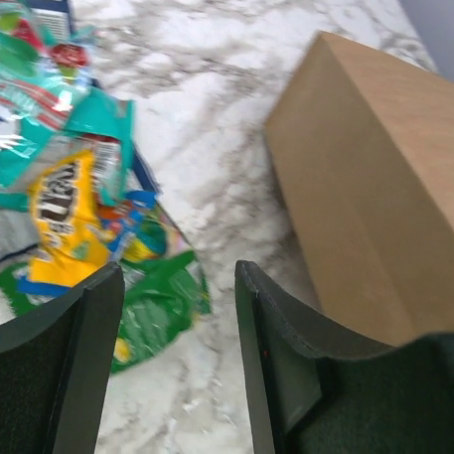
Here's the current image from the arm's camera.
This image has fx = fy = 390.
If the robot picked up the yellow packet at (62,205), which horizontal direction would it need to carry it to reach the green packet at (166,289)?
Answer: Right.
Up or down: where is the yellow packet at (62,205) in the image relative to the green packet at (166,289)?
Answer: Up.
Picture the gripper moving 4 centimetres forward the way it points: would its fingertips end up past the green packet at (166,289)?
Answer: No.
